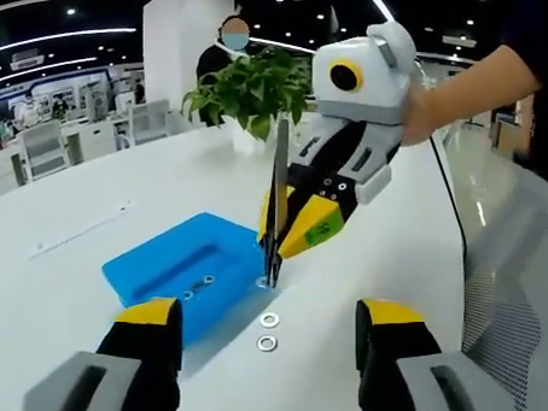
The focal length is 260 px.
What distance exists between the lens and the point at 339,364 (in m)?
0.191

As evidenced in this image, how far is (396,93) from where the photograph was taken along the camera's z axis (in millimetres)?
159

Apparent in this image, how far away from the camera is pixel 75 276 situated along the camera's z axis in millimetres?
272

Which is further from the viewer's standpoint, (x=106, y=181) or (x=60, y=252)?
(x=106, y=181)

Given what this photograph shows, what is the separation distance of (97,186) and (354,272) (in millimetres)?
662

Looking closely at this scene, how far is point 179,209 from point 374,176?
394 mm

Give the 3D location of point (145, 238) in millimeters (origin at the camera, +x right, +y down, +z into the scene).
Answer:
(-207, 56, 374)

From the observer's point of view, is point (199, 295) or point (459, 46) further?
point (459, 46)

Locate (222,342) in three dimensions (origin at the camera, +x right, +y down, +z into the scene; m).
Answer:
(-0.048, 0.133, 0.217)

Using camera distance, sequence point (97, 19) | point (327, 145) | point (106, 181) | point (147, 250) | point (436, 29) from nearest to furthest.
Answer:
point (327, 145), point (147, 250), point (106, 181), point (97, 19), point (436, 29)

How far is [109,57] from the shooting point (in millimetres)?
4150

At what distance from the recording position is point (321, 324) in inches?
9.28

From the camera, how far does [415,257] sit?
32.0 cm

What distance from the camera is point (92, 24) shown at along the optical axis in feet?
9.435

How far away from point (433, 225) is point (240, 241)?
13.04 inches

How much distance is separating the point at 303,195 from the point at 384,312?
111 millimetres

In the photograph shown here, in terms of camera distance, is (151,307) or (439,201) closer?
(151,307)

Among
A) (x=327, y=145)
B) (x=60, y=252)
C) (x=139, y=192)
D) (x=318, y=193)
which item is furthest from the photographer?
(x=139, y=192)

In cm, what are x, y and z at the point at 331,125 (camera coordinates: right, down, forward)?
(5.0, -6.9, 21.0)

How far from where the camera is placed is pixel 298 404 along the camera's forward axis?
159 millimetres

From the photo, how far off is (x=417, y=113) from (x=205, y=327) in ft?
0.950

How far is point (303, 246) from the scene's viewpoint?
16.3 cm

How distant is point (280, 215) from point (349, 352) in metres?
0.154
